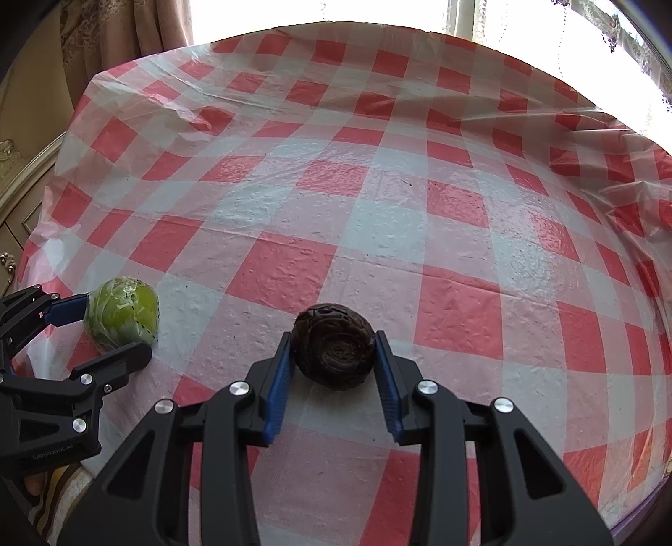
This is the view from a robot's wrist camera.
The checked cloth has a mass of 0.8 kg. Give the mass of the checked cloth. The checked cloth has a mass of 0.8 kg.
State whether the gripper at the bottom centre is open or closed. It is partly open, with its tips on either side of a dark round object.
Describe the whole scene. A red and white checked plastic cloth covers a surface in front of a bright window with curtains. A black gripper with blue pads reaches in from the bottom, with a dark brown, wrinkled round object between its tips. At the left, another black gripper is next to a round green object that looks wrapped in clear film.
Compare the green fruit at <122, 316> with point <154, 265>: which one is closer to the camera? green fruit at <122, 316>
